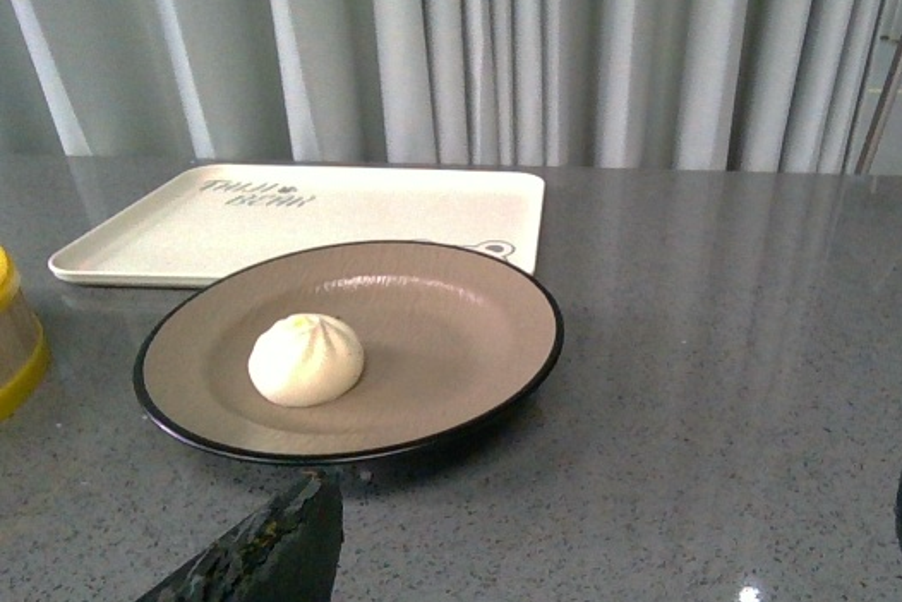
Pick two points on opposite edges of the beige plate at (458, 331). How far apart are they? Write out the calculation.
Actual span ≈ 21.8 cm
Opposite edges: (136, 387), (559, 317)
Apparent span = sqrt((559 - 136)^2 + (387 - 317)^2) = 429 px
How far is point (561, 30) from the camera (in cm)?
72.6
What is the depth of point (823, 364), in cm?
44.5
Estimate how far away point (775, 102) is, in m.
0.769
